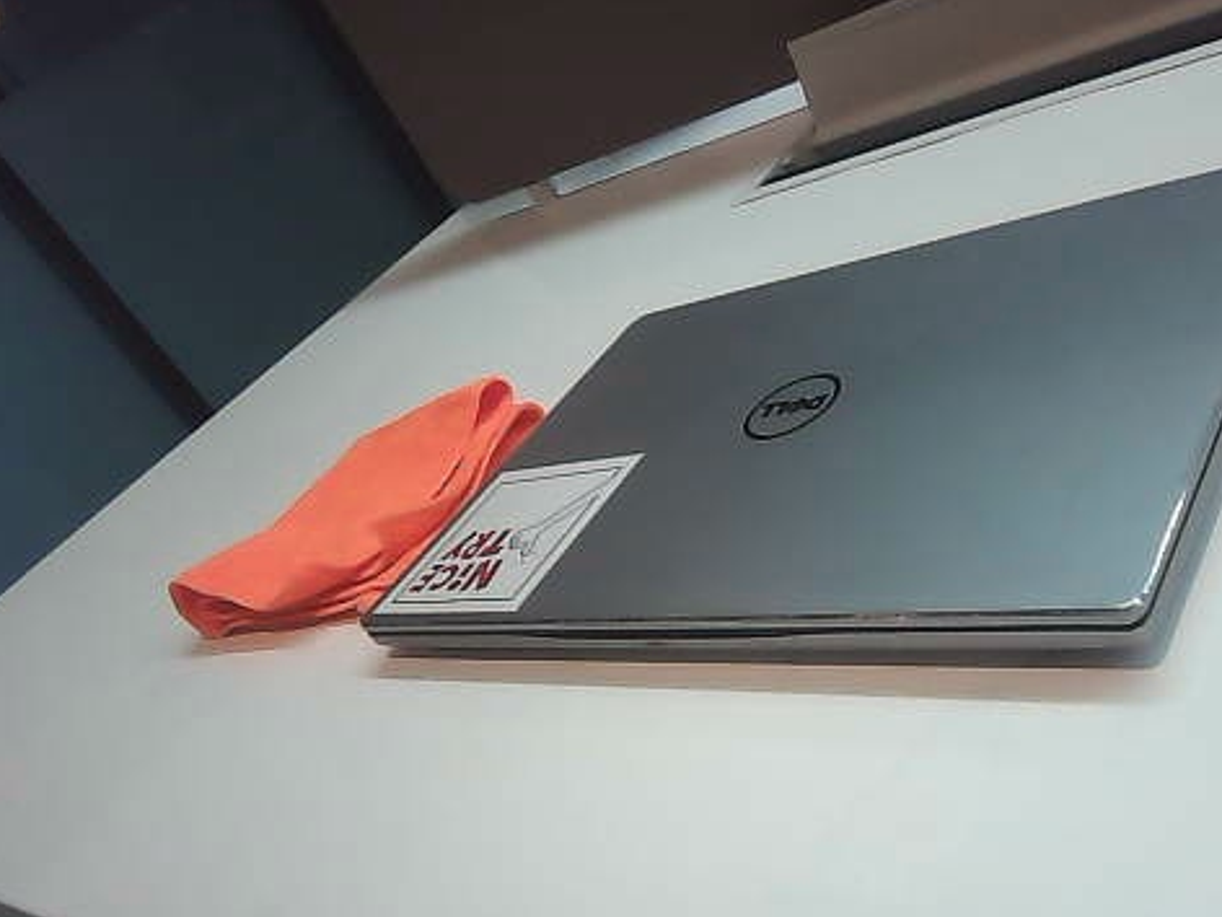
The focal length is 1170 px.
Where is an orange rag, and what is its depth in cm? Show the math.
Pixel: (363, 521)
Opposite edges: (214, 636), (523, 402)
Span in pixels = √((523 − 214)² + (636 − 402)²) = 388 px
True span ≈ 19.2 cm
Depth = focal length × true span / span in pixels = 1170 × 19.2 / 388 = 57.9 cm
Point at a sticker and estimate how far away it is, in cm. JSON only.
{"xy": [498, 550], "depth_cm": 46.2}
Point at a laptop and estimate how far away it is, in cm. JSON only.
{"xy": [956, 446], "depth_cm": 36.2}
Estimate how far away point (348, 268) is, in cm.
239.4
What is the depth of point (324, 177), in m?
2.346
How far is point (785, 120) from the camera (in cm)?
85.8
